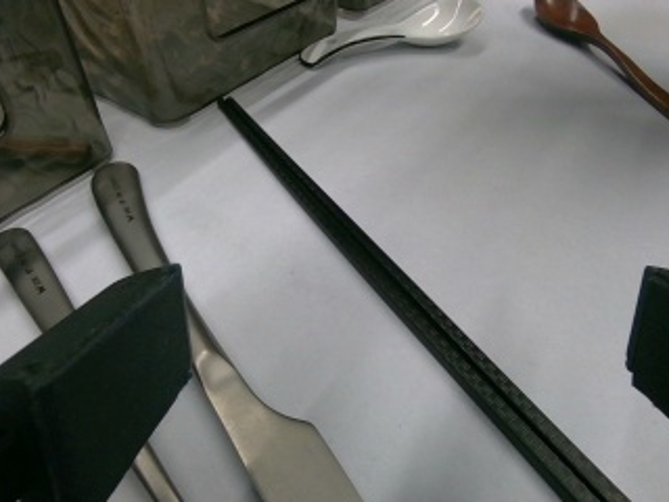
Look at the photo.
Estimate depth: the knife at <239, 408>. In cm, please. 13.3cm.
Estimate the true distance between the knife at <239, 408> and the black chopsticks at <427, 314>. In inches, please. 2.7in.
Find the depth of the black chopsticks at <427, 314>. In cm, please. 15.7cm.
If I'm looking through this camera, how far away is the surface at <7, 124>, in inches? 6.4in.
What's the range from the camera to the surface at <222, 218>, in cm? 18.7cm.
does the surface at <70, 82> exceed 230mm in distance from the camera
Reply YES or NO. NO.
